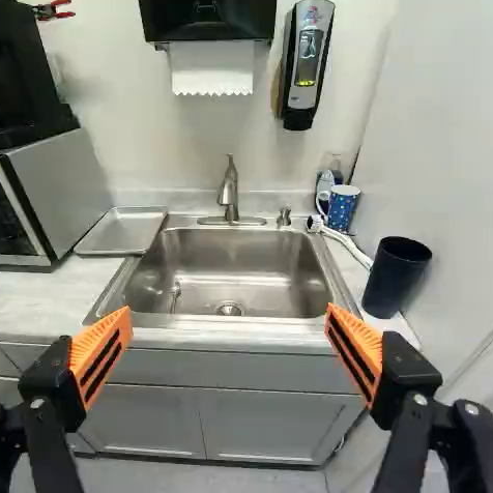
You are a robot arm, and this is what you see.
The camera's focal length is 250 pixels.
### If the towel dispenser and the blue patterned cup swapped places, would the towel dispenser look bigger to the camera afterward?
no

### Suppose the photo fades out column by column, beginning on the right. Is the microwave at (20, 205) gone before the middle of the picture?
no

### Which of the towel dispenser or the blue patterned cup would a right-to-left scan of the image pass over second?
the towel dispenser

### Switching this landscape shot to portrait by rotating it 90 degrees to the left, is the towel dispenser above or below the blue patterned cup?
below

### If you set aside whichever of the towel dispenser and the blue patterned cup is farther from the camera, is the blue patterned cup what remains?
no

### Turn the image a quarter turn counterclockwise. Which of the towel dispenser or the blue patterned cup would then be further left?
the towel dispenser

